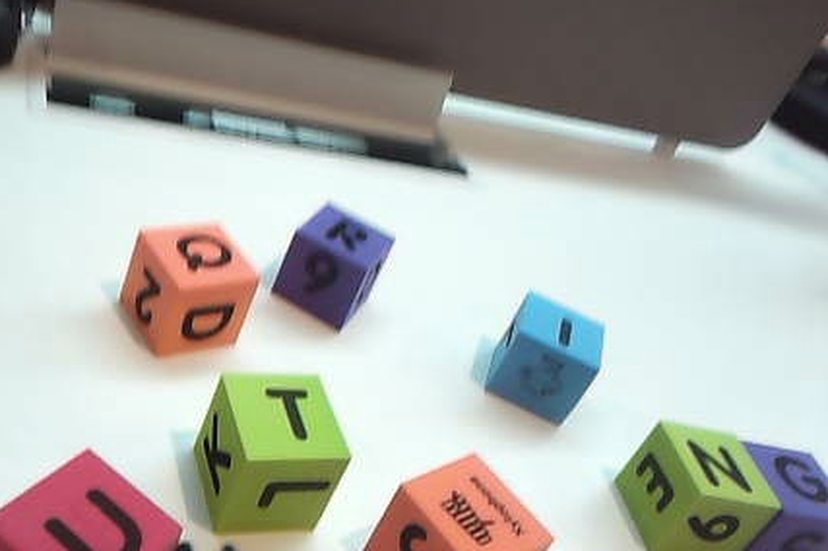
1. The purple block at (817, 520) is the target. Which way does the blue block at (545, 361) have to move in the image to reach it, right or left?
right
2. The blue block at (545, 361) stays where it is. Does the purple block at (817, 520) need to move up or down in the image to get there?
up
3. Is the blue block at (545, 361) too wide to fit between the fingers when they open to 10 centimeters?
no
